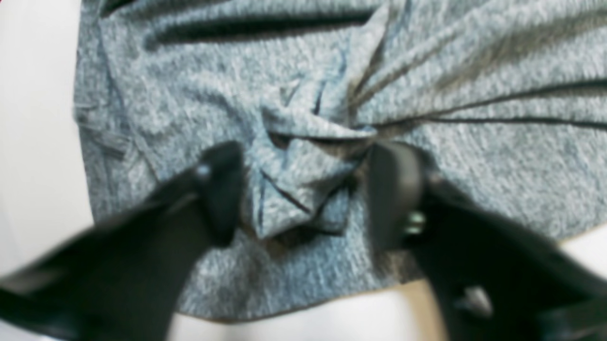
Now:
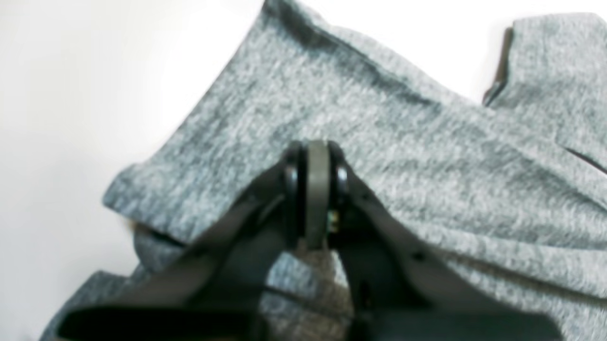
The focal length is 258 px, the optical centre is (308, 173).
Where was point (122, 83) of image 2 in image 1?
out of view
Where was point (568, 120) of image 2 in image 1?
out of view
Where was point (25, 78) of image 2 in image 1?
out of view
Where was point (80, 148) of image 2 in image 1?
out of view
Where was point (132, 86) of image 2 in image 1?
out of view
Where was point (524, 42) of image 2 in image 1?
out of view
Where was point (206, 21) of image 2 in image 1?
out of view
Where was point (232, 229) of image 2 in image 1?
on the gripper
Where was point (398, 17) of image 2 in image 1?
out of view
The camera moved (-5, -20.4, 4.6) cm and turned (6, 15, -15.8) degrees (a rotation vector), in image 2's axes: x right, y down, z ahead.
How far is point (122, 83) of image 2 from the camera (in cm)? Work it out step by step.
In image 1: out of view, so can't triangulate
Estimated depth ≈ 12.9 cm
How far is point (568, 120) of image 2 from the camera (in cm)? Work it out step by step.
In image 1: out of view, so can't triangulate
Estimated depth ≈ 14.0 cm
